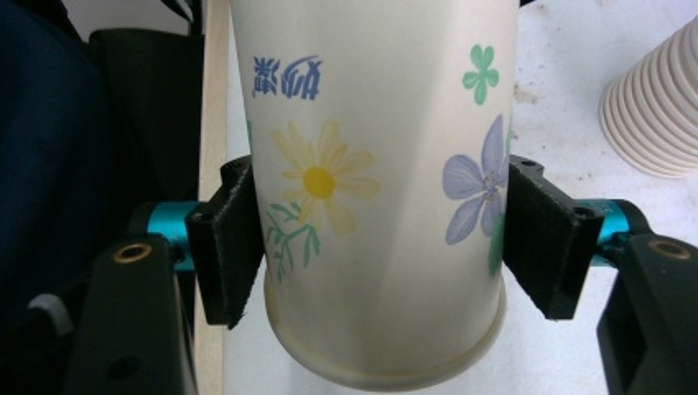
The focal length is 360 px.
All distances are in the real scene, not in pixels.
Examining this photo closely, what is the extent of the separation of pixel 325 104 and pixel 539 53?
0.740 feet

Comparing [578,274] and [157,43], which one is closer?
[578,274]

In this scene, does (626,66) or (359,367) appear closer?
(359,367)

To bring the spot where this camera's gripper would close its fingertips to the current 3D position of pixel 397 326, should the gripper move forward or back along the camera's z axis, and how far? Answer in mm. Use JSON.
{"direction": "back", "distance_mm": 35}

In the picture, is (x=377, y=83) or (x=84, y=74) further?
(x=84, y=74)

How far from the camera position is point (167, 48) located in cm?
32.4

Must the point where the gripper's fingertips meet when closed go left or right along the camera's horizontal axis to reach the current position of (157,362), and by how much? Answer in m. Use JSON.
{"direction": "left", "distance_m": 0.034}

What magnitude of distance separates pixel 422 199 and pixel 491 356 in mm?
138

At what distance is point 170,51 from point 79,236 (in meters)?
0.18

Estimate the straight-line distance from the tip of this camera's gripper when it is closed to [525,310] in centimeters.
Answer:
11.6

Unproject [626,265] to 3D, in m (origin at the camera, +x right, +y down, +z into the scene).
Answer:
(0.050, 0.012, 0.064)

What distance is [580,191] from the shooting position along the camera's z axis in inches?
8.00

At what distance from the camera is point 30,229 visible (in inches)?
8.48

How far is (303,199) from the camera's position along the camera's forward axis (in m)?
0.07

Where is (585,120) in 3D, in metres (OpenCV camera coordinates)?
(0.146, -0.047, 0.220)

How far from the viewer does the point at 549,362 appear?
172mm

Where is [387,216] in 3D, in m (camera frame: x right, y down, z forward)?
(0.008, 0.004, 0.070)

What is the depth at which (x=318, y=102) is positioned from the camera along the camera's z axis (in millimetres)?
66

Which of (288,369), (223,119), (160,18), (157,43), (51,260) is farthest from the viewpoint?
(160,18)

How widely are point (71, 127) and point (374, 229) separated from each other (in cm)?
26.8

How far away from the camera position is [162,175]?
0.32 metres

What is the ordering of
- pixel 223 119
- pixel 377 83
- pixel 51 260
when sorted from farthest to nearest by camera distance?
pixel 51 260
pixel 223 119
pixel 377 83

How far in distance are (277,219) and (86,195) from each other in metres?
0.25

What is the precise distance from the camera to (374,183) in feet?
0.22

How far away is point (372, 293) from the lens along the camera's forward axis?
7.5 cm

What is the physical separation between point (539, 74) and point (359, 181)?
21.3 cm

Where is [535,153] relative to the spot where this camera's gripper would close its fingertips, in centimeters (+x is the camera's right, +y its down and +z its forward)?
(10.1, -3.2, 9.7)
